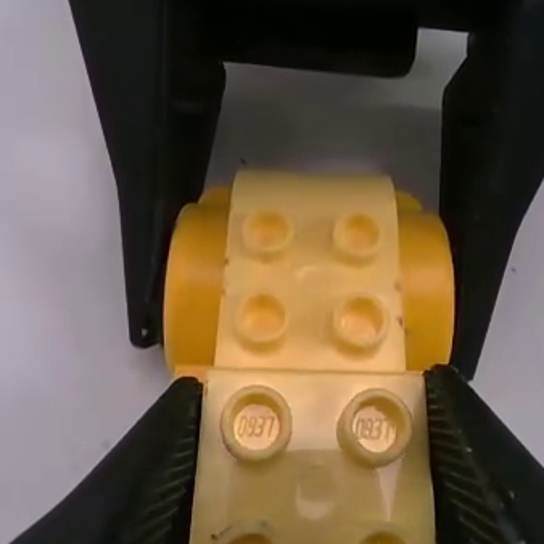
How long is a straight line from the fingertips to the yellow plastic block at (x=314, y=459)? Use a full sentence.
=> The yellow plastic block at (x=314, y=459) sits 0.01 metres from the gripper's fingertips.
